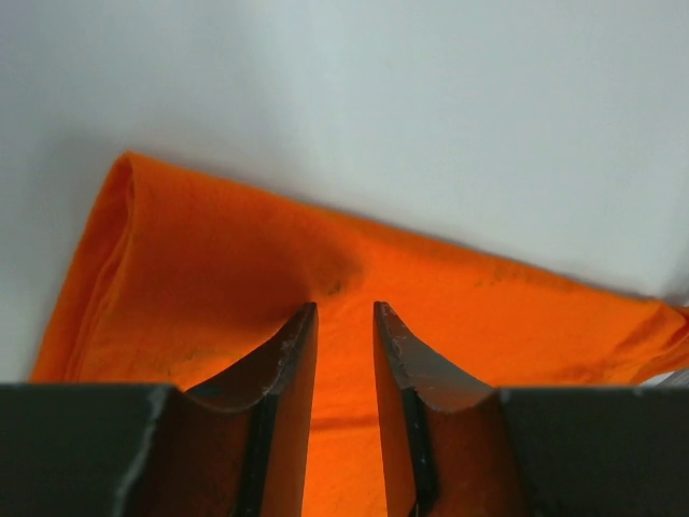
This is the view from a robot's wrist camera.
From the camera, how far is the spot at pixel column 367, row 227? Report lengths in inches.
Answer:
6.0 in.
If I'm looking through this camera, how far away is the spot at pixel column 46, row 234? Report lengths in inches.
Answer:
4.0 in.
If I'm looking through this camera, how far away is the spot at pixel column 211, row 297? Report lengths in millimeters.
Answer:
127 mm.
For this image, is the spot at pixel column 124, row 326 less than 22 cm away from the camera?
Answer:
Yes.
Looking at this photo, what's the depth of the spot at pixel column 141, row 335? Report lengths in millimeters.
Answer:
119 mm.
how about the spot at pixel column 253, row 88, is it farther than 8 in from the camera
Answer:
No.
